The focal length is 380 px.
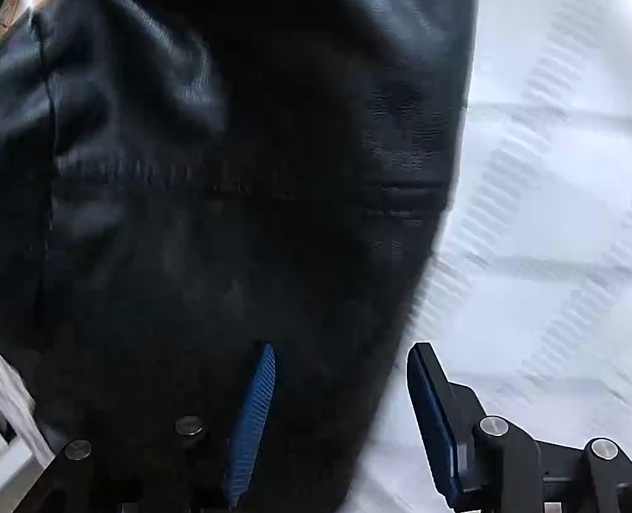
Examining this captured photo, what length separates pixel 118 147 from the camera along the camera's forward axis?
0.148m

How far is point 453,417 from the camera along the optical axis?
77mm

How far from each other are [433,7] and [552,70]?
0.057 m

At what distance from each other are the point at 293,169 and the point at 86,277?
0.377 ft

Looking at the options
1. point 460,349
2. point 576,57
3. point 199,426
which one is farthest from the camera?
point 460,349

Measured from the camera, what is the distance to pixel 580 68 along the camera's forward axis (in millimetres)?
119

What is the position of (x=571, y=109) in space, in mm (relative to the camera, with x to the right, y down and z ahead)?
(107, -62, 128)

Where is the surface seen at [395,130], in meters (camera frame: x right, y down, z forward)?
(0.028, -0.045, 0.130)

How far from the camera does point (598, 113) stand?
12.3 cm

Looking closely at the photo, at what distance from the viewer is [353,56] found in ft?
0.398

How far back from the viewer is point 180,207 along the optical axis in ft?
0.505

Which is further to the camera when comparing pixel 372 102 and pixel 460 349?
pixel 460 349

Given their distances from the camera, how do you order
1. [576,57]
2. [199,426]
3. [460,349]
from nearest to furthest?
[199,426] → [576,57] → [460,349]

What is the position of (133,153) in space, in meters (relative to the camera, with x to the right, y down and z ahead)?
(-0.079, -0.044, 0.149)

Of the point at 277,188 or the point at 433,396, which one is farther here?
the point at 277,188

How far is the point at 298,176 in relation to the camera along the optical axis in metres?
0.140

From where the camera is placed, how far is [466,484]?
61 mm

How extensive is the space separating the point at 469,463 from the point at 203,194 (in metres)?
0.133

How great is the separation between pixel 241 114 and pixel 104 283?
0.102m

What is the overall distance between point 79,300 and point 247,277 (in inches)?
3.68

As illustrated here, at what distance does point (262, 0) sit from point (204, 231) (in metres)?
0.094

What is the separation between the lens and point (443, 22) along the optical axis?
12.1 cm

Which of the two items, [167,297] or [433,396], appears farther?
[167,297]
